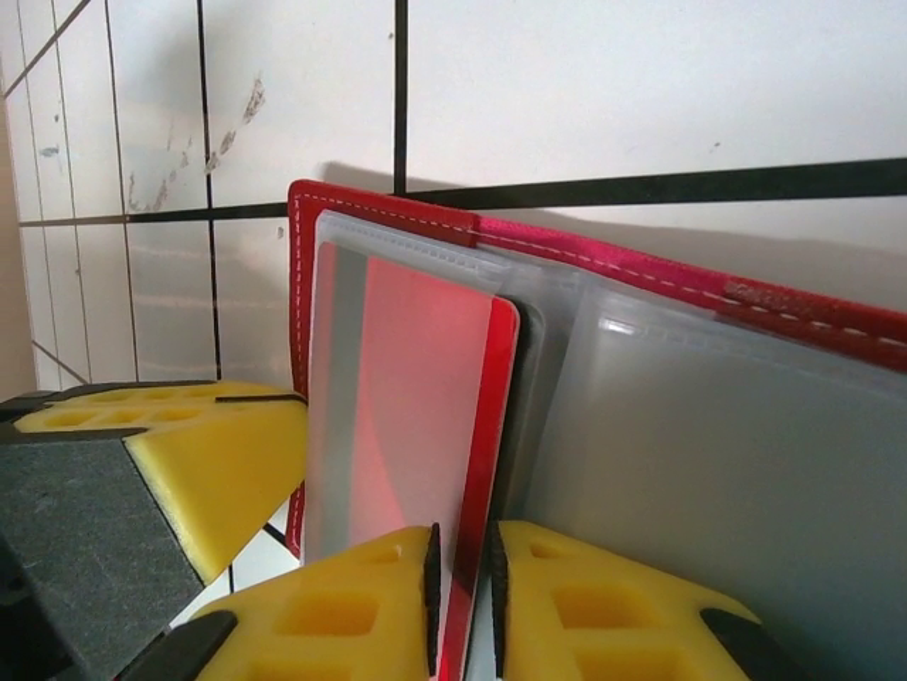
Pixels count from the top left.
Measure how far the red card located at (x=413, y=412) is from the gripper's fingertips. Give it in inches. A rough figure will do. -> 1 inch.
